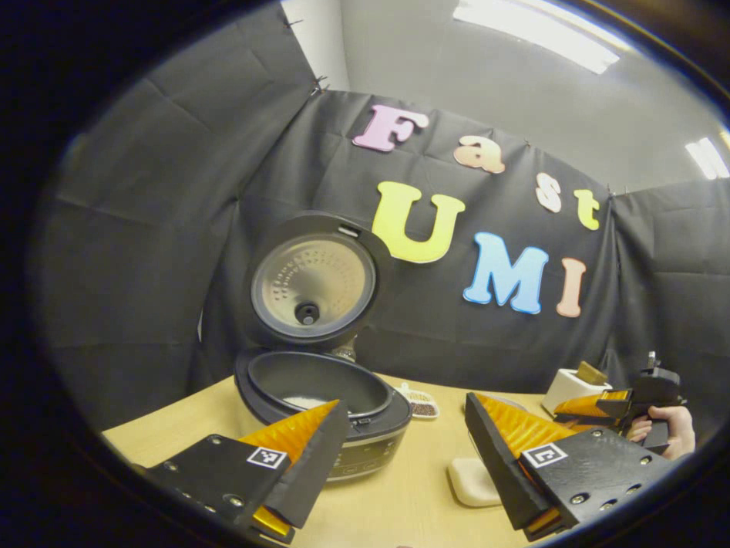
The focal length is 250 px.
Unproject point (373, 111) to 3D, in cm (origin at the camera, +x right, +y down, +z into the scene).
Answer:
(-0.2, -92.9, 99.1)

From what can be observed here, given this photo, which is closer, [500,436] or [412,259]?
[500,436]

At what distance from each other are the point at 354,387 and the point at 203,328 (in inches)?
29.60

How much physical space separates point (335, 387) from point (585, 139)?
256.3 cm

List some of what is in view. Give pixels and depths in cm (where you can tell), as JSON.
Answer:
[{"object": "pale soap-like block", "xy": [472, 482]}, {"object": "rice cooker", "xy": [321, 399]}, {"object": "white holder", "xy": [573, 387], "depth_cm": 47.7}, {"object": "table", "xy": [391, 507]}]

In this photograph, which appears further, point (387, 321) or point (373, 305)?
point (387, 321)

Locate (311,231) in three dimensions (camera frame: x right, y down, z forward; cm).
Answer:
(-7.9, -7.0, 35.1)

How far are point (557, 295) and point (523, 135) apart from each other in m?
1.34

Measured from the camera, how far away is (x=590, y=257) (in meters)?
0.89

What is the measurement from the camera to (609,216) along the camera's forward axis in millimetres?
888

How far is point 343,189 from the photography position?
3.050 ft

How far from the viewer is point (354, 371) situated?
42.0 cm

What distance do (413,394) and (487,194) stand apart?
0.94m

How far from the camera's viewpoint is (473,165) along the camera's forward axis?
95.8 cm

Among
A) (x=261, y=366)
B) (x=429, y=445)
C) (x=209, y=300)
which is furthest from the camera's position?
(x=209, y=300)

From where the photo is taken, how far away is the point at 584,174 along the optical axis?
941 millimetres

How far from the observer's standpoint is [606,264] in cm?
87.5

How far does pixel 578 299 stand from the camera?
865 millimetres
